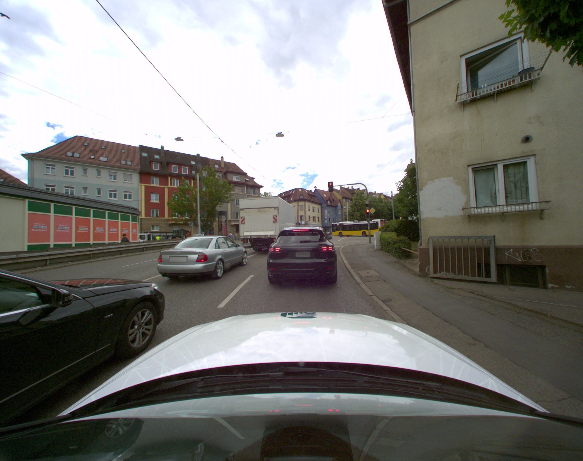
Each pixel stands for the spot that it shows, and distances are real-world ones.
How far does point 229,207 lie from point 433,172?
51633 mm

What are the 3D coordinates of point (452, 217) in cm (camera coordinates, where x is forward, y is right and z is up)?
(592, 427, 30)

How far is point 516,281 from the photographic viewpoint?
5.27 metres

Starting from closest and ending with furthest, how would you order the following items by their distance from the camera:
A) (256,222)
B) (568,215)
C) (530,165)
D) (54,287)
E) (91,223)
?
(54,287)
(568,215)
(530,165)
(256,222)
(91,223)

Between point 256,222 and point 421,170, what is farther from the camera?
point 256,222

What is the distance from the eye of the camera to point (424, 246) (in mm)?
6245

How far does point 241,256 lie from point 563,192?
372 inches

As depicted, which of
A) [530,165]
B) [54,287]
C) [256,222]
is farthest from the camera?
[256,222]

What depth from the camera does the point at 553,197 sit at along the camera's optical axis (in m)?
4.90

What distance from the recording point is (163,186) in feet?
149

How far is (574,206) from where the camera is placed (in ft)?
15.5

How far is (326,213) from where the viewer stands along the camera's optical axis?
63.5m

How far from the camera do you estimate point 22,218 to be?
1077 centimetres

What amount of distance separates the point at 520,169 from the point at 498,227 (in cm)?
147

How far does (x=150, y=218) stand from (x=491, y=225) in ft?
168

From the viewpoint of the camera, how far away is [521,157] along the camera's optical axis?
5.24 m

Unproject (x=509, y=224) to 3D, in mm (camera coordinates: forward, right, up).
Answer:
(5298, 5194, 108)

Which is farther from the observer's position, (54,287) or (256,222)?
(256,222)

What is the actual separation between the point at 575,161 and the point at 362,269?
547 centimetres

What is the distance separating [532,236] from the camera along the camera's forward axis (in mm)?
5075

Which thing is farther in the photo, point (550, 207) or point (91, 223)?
point (91, 223)

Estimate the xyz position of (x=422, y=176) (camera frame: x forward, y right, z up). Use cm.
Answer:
(633, 368, 150)

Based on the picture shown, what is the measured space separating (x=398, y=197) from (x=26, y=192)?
2234 cm
